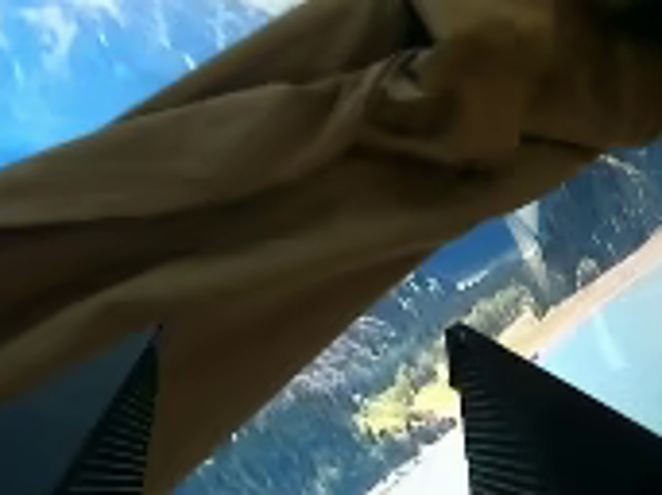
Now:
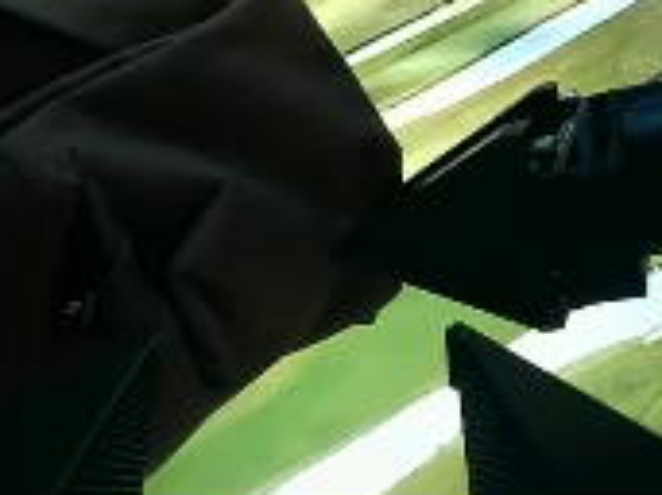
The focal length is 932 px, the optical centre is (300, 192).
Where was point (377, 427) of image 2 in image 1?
out of view
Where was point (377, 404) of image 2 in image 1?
out of view
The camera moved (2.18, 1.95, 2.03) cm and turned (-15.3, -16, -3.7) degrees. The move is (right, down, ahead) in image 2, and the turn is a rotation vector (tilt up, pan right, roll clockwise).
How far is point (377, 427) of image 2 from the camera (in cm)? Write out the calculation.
Match in image 1: out of view, so can't triangulate
Estimated depth: about 38.6 cm
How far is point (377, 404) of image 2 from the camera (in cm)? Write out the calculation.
Match in image 1: out of view, so can't triangulate
Estimated depth: about 38.6 cm
